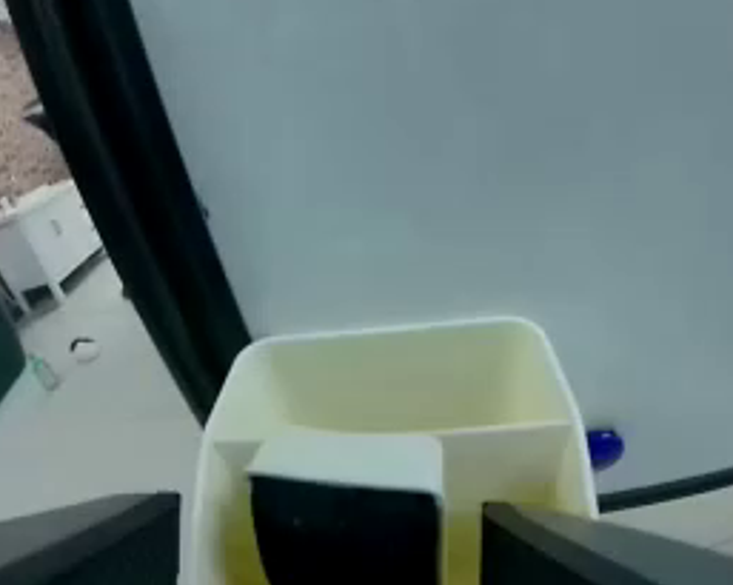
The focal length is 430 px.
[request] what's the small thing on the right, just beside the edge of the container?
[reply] a shiny blue rounded knob or magnet
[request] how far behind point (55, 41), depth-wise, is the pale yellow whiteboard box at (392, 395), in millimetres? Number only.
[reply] 77
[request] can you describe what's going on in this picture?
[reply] two dark gripper fingers are at a pale yellow divided container with a black and white block in it, in front of a plain grayish board, with a room's floor and white furniture off to the left.
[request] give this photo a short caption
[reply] gripper at a pale yellow holder
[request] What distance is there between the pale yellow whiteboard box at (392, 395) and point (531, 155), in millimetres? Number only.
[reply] 110
